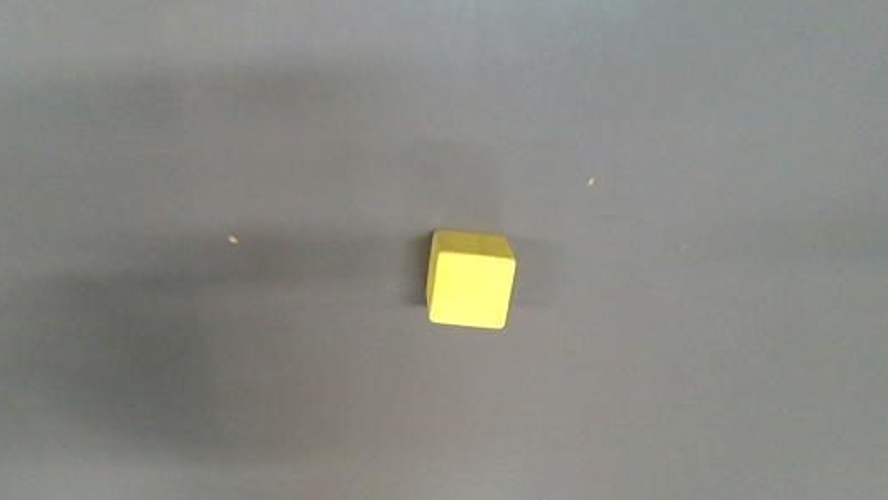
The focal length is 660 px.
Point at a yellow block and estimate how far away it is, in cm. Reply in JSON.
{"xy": [470, 272], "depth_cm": 41.8}
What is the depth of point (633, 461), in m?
0.52
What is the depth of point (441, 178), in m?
0.44
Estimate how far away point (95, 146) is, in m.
0.45
